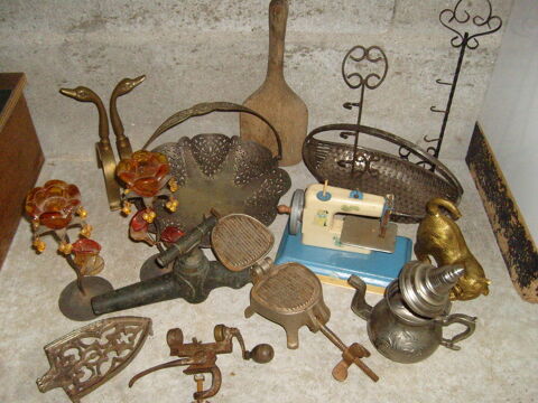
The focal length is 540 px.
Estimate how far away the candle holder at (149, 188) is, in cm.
88.2
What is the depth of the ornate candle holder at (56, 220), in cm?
83.1
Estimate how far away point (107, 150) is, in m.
0.954
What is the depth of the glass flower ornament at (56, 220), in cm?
83.1
